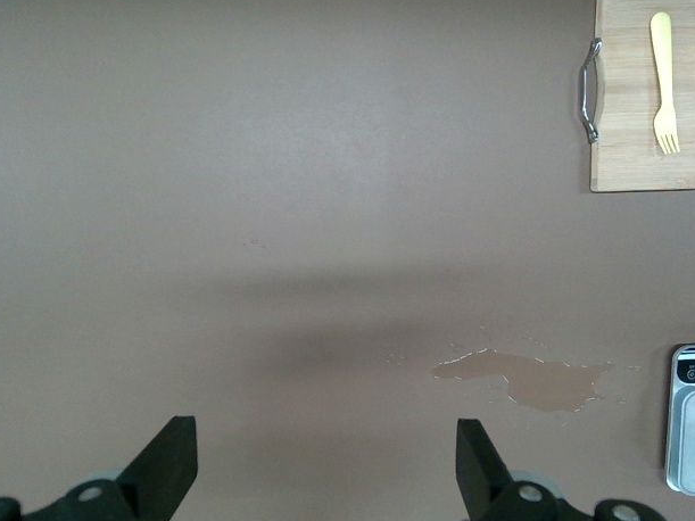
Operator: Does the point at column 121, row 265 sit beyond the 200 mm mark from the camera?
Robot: yes
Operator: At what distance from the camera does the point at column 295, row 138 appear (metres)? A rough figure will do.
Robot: approx. 0.52 m
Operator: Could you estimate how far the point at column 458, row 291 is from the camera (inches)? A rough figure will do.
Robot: approx. 22 in
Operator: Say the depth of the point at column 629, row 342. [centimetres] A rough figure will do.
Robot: approx. 57 cm
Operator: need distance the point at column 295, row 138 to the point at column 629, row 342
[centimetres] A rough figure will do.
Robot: approx. 50 cm
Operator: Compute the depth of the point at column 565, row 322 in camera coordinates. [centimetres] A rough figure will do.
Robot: approx. 56 cm
